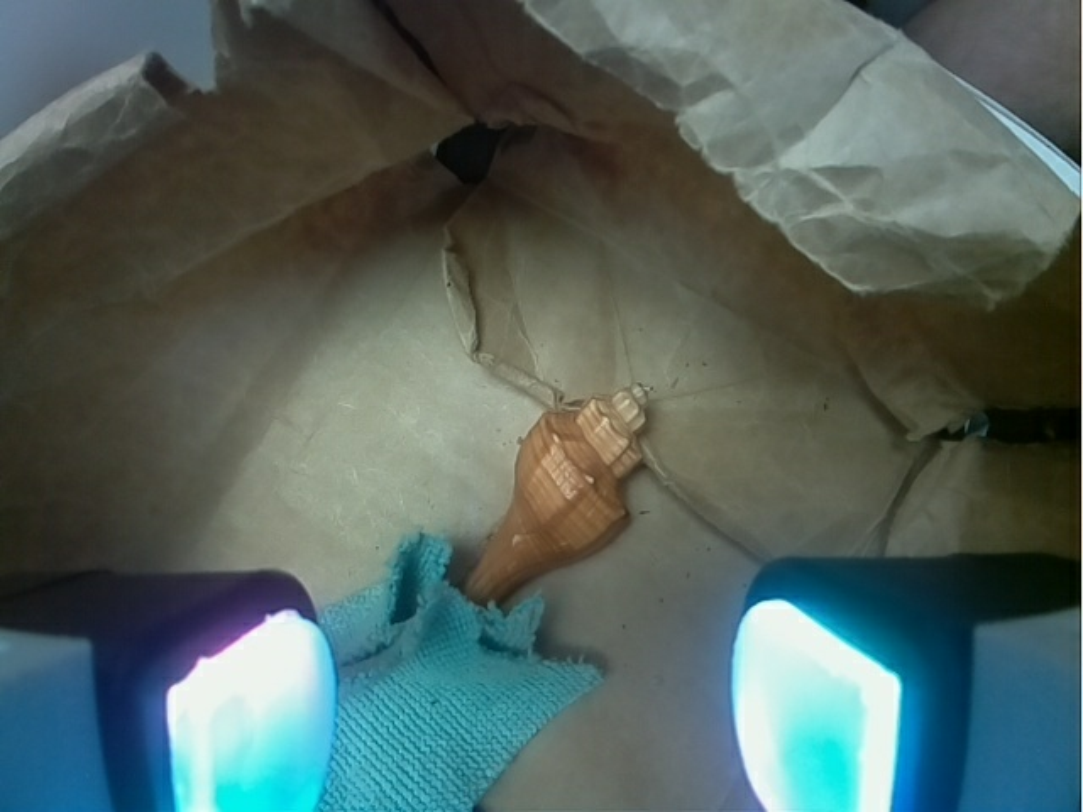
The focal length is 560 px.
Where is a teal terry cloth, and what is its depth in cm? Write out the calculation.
Position in the image: (432, 696)
Endpoints: (331, 606), (500, 775)
Apparent size = √((500 - 331)² + (775 - 606)²) = 239 px
True size ≈ 6.0 cm
Distance = focal length × true size / apparent size = 560 × 6.0 / 239 = 14.1 cm
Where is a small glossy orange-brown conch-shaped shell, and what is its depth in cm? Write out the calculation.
Position in the image: (572, 493)
Endpoints: (514, 480), (623, 523)
Apparent size = √((623 - 514)² + (523 - 480)²) = 117 px
True size ≈ 2.9 cm
Distance = focal length × true size / apparent size = 560 × 2.9 / 117 = 13.9 cm
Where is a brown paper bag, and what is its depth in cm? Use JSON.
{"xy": [307, 354], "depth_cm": 16.0}
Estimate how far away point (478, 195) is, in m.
0.16
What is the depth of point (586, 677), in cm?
14.4
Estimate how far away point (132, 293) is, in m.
0.12
